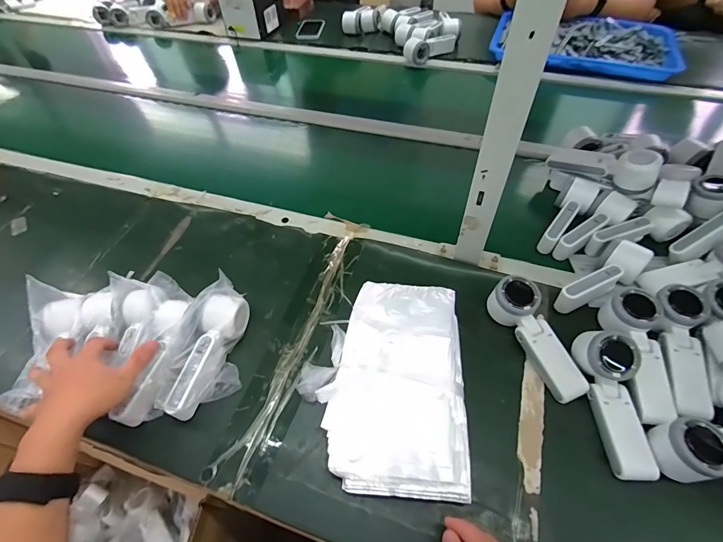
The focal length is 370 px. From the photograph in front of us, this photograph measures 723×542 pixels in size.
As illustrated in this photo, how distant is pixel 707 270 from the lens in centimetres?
53.9

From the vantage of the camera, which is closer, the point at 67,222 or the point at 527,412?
the point at 527,412

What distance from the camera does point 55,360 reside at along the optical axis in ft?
1.39

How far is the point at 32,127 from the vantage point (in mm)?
1419

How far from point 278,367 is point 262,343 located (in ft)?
0.15

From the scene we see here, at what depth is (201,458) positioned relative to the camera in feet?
1.45

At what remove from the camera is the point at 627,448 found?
41.0cm

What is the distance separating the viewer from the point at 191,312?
48.4cm

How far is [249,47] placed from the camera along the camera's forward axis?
1.18 metres

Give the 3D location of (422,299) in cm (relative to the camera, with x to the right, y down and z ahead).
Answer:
(8.4, 4.0, 51.2)

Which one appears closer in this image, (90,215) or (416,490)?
(416,490)

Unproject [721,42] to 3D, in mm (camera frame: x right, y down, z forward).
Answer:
(1022, -648, 1046)

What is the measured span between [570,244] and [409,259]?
0.820 ft

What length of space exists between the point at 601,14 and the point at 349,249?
1.14 m

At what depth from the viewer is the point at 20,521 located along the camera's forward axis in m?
0.31

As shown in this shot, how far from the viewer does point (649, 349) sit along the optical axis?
18.17 inches

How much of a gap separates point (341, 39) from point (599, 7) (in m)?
0.77

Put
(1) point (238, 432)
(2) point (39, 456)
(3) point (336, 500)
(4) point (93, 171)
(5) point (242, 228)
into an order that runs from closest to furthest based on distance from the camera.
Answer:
(2) point (39, 456) < (3) point (336, 500) < (1) point (238, 432) < (5) point (242, 228) < (4) point (93, 171)

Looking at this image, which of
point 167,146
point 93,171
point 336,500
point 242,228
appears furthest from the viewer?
point 167,146

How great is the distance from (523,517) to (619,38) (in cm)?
119.7

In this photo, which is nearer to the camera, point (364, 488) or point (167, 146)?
point (364, 488)

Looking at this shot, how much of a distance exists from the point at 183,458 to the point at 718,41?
5.347 feet

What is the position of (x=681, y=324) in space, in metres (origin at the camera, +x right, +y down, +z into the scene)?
(0.406, 0.068, 0.467)
